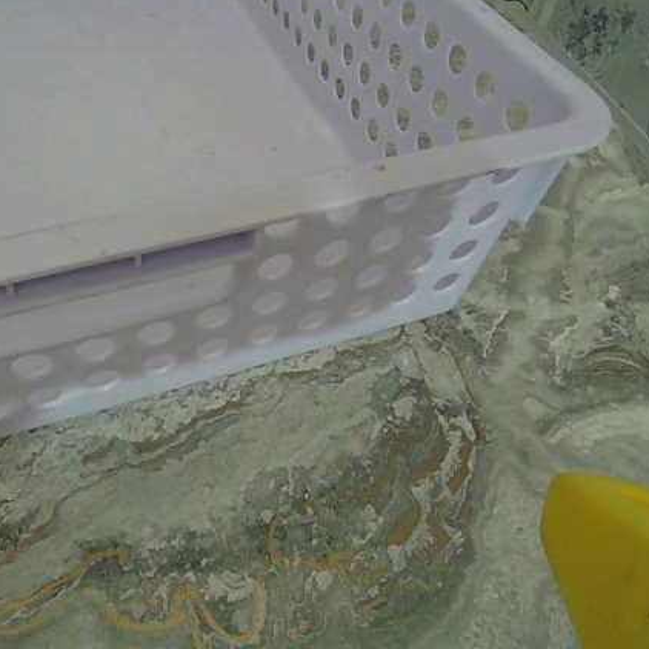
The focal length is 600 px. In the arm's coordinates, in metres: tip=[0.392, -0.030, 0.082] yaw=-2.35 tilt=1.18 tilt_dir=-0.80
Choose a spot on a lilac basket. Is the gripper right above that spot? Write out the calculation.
Lilac basket: at (133, 280)
Spot straight below the gripper: (236, 616)
Error right in the picture: about -0.022 m
Error up in the picture: about 0.042 m
Picture right, in the arm's axes = (cos(yaw), sin(yaw)) = (cos(-2.35), sin(-2.35)) = (-0.703, -0.711)
Picture up, in the arm's axes = (-sin(yaw), cos(yaw)) = (0.711, -0.703)
Move = error right * picture right + error up * picture up = -0.022 * (-0.703, -0.711) + 0.042 * (0.711, -0.703) = (0.045, -0.014) m
Target = tip + move = (0.392, -0.030) + (0.045, -0.014) = (0.437, -0.044) m
Length of the move = sqrt(0.045^2 + (-0.014)^2) = 0.047 m
Lined up (within 0.02 m)? 0.047 >= 0.02, so no
